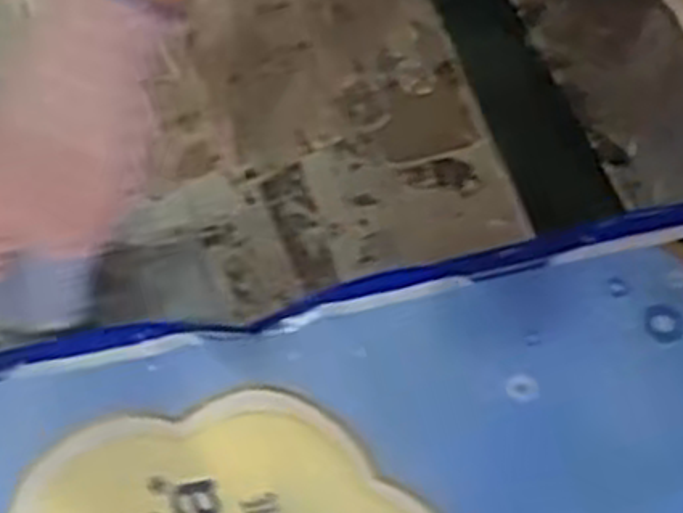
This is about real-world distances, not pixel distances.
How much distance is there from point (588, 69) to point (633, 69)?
0.037 meters

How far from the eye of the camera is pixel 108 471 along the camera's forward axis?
1.291 feet

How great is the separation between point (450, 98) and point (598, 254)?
17.6 centimetres

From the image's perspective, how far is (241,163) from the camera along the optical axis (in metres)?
0.578

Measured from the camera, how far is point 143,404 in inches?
16.10

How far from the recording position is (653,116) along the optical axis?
0.943 metres

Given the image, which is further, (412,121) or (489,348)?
(412,121)

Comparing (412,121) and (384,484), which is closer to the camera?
(384,484)

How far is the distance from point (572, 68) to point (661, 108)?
7.7 centimetres

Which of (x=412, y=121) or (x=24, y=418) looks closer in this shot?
(x=24, y=418)

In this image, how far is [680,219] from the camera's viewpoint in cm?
45.7

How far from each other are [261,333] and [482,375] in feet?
0.267

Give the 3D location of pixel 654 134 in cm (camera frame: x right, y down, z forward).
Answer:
(24.5, -9.4, 93.6)

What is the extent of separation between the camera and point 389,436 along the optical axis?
1.333ft

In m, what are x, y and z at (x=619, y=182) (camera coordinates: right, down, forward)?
(0.215, -0.056, 0.920)

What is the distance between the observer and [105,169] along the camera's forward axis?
393mm

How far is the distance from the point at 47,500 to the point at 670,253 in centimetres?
24.5

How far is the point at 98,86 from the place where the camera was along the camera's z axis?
386 mm

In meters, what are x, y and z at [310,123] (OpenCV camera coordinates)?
(-0.015, -0.064, 0.589)

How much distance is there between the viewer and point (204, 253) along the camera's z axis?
55.8 centimetres

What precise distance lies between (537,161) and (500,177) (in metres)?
0.848
